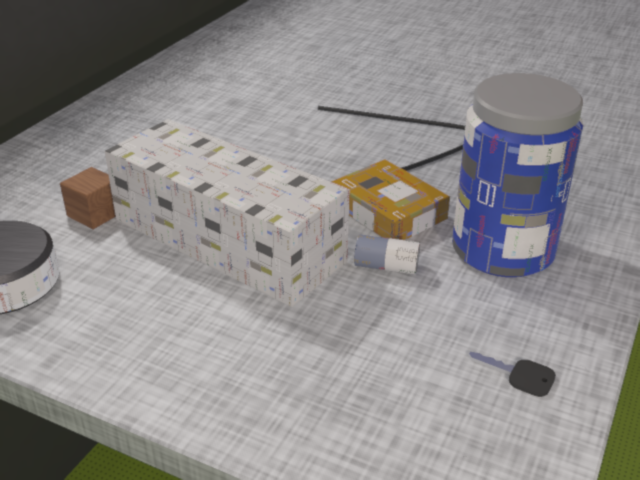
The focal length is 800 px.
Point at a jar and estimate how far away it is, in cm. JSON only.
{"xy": [516, 173], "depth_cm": 58.5}
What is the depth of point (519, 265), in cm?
63.1
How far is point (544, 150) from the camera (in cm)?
57.3
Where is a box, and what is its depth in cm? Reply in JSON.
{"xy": [393, 200], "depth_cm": 69.4}
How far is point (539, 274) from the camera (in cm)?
64.9
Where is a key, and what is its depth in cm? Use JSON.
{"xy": [522, 374], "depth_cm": 55.1}
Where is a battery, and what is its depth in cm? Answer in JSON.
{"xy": [387, 254], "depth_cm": 63.7}
